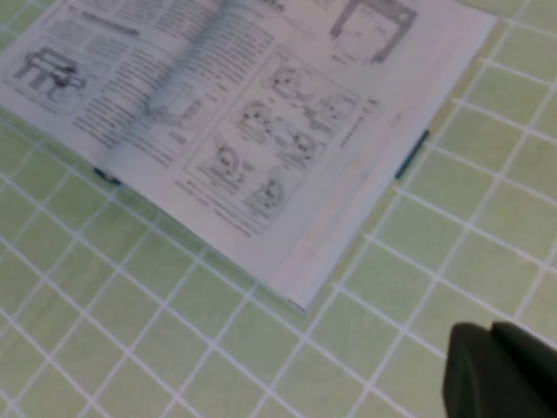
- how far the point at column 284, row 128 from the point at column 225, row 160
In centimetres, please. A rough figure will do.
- 5 centimetres
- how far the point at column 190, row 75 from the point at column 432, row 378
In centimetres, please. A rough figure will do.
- 27 centimetres
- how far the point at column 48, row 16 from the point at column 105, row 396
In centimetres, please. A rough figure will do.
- 35 centimetres
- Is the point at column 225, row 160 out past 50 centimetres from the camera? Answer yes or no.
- No
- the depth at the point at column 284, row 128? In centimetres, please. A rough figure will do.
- 38 centimetres
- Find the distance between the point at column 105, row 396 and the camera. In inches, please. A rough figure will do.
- 14 inches
